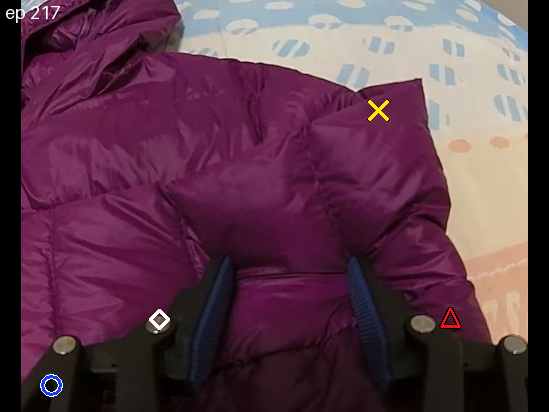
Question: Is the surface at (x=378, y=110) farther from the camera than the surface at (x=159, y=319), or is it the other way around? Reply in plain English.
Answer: I'd go with the surface at (x=378, y=110).

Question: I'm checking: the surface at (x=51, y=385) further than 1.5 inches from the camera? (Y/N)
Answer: Y

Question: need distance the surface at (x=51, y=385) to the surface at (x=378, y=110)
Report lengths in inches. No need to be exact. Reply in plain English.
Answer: About 5 inches, straight-line.

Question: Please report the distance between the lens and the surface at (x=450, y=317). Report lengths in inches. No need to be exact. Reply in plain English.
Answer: Estimated at 4 inches.

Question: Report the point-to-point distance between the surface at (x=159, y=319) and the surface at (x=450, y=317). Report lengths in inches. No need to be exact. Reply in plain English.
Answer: Estimated: 4 inches.

